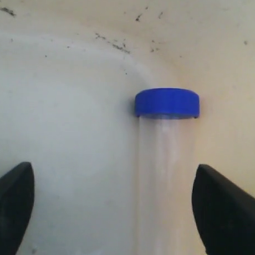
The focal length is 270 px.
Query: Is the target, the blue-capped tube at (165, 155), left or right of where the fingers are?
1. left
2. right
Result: 2
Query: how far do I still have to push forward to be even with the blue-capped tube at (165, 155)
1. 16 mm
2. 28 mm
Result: 2
